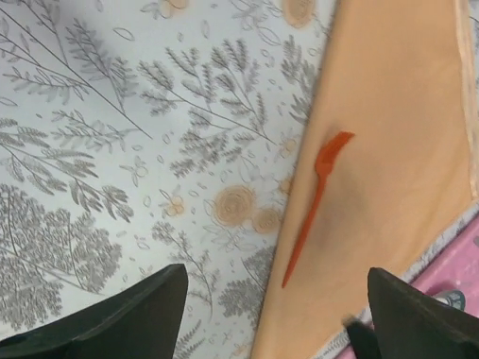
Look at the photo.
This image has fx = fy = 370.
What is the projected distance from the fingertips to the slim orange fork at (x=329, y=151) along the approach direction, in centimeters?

18.9 cm

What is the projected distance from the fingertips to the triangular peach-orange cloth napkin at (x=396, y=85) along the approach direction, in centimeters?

24.4 cm

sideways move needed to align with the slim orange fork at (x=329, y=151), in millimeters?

46 mm right

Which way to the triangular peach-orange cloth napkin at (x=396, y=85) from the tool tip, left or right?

right

